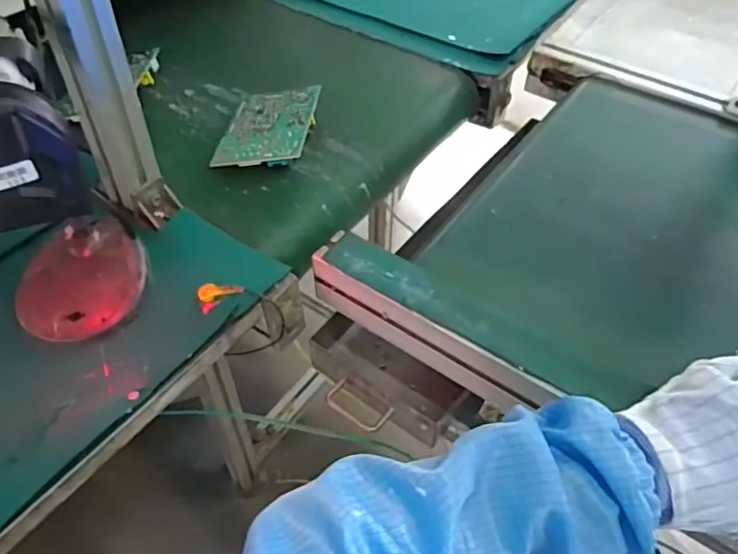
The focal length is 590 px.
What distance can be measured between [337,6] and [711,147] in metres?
0.549

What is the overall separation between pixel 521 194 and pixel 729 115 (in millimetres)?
282

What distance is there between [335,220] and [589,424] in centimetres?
35.1

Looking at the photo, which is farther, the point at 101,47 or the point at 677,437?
the point at 101,47

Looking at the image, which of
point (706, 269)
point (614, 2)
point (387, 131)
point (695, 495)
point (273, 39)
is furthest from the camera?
point (614, 2)

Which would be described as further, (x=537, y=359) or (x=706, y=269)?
(x=706, y=269)

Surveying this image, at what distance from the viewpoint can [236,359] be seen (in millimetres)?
1116

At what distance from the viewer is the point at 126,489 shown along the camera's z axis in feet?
4.408

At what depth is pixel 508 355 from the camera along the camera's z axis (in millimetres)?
451

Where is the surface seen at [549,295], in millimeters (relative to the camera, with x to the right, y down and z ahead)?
(151, 15, 497)

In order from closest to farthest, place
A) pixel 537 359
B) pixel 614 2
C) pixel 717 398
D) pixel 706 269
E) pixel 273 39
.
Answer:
pixel 717 398, pixel 537 359, pixel 706 269, pixel 273 39, pixel 614 2

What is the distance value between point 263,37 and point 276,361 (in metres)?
0.602

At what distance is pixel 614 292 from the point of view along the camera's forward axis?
0.510 m

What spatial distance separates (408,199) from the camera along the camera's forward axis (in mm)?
1074

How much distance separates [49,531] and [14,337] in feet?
3.105

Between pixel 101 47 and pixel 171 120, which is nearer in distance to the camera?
pixel 101 47

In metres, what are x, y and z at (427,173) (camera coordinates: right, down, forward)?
(0.109, -0.191, 1.102)

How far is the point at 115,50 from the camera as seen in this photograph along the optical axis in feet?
1.587

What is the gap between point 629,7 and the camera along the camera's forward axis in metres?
2.399

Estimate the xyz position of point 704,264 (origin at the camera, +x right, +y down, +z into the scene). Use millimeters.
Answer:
(305, -11, 540)

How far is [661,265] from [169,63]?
635 mm

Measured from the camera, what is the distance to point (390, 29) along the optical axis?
0.831 m

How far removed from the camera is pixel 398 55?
2.560 feet
